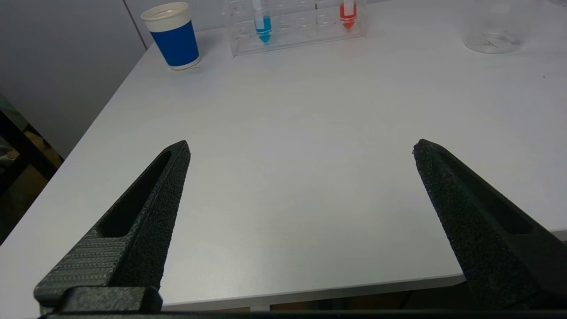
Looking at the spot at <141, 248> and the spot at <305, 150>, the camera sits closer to the spot at <141, 248>.
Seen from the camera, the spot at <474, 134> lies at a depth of 11.5in.
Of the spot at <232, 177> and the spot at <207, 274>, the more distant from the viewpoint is the spot at <232, 177>.
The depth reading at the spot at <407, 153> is 11.2in.
